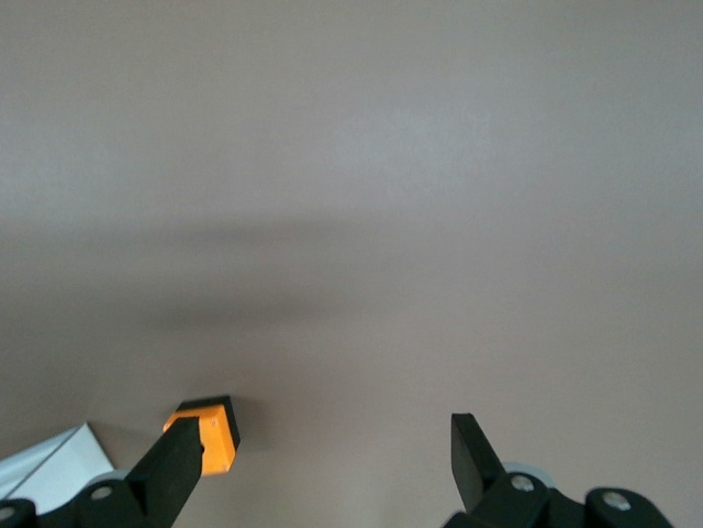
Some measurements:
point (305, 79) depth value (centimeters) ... 51.7
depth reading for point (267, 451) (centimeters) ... 62.7
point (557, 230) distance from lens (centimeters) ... 56.0
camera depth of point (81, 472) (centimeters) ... 56.6
